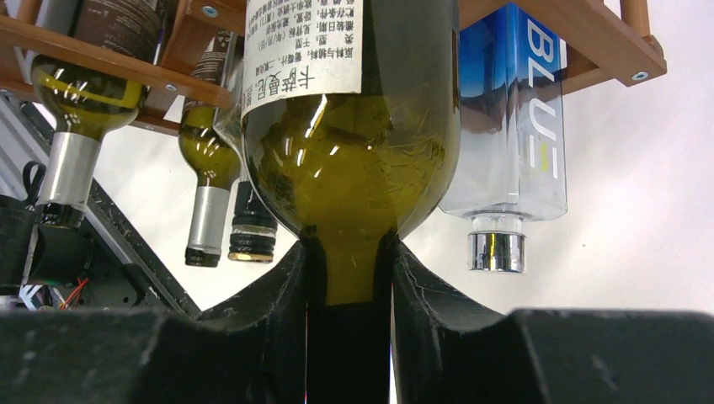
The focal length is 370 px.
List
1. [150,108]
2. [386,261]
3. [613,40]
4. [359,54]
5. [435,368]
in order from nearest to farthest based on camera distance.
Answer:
[435,368]
[359,54]
[386,261]
[613,40]
[150,108]

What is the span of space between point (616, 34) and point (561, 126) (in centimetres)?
5.4

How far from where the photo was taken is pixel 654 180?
13.21 inches

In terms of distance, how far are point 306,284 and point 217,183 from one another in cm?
23.0

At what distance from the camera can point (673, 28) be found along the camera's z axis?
0.364 meters

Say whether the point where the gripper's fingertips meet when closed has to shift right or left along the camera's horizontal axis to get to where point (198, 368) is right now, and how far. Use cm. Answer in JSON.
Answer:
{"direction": "left", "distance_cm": 1.9}

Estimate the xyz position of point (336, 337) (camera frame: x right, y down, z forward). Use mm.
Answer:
(-6, 41, 110)

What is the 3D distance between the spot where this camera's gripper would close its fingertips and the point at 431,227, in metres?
0.227

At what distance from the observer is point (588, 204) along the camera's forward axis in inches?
13.43

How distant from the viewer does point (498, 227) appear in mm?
204

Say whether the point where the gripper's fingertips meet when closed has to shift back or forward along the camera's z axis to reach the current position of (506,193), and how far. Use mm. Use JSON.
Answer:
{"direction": "forward", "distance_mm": 41}

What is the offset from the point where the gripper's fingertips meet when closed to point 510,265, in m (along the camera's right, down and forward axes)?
(0.086, 0.017, 0.048)

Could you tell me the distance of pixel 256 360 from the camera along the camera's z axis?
61 mm

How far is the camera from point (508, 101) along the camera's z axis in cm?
19.8

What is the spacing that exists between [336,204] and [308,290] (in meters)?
0.030

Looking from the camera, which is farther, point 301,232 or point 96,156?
point 96,156

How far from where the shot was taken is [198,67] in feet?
0.903

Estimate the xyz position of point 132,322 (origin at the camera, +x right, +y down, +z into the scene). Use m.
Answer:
(-0.021, 0.011, 0.034)

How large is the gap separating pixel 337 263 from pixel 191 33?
0.189 metres

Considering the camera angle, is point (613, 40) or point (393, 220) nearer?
point (393, 220)

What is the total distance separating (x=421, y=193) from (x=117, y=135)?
0.481 metres

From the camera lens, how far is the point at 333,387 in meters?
0.110

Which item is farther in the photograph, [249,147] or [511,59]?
[511,59]

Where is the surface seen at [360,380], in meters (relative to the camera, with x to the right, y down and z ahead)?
(0.002, 0.054, 0.110)

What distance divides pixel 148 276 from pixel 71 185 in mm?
177

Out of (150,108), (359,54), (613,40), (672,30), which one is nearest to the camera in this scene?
(359,54)

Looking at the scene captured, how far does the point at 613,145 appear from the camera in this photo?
0.349 meters
